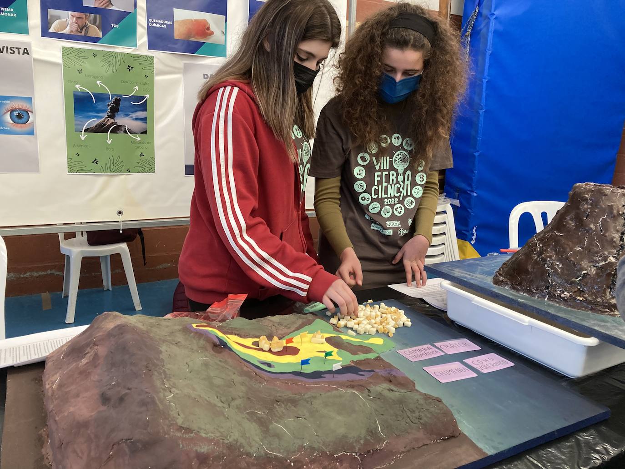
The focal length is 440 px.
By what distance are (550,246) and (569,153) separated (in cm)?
300

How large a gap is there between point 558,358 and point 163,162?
2.22 meters

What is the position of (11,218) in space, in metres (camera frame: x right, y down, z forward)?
(-1.50, -0.08, 2.21)

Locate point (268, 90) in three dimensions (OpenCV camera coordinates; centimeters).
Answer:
(-11, -38, 116)

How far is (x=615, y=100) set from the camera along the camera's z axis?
3.63m

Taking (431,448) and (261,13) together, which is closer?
(431,448)

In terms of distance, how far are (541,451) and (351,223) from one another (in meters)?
0.99

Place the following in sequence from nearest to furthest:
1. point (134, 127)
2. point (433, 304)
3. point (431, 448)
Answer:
point (431, 448), point (433, 304), point (134, 127)

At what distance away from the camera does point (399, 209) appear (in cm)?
161

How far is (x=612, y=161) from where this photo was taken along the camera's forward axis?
12.6 ft

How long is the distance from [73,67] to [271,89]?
158 cm

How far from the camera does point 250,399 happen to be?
0.69m

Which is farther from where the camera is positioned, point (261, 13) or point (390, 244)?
point (390, 244)

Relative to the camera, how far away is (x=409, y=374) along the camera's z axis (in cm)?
90

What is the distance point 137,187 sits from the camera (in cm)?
249

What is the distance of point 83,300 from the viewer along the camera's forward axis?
3029 mm

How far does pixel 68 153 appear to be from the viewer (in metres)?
2.29

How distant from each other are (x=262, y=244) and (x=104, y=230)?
78.4 inches

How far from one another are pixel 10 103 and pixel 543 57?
347 centimetres

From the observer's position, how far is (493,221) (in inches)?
139

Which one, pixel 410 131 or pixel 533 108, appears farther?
pixel 533 108

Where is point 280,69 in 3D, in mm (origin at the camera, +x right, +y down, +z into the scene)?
(-82, -429, 1158)

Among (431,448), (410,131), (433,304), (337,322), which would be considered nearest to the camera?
(431,448)
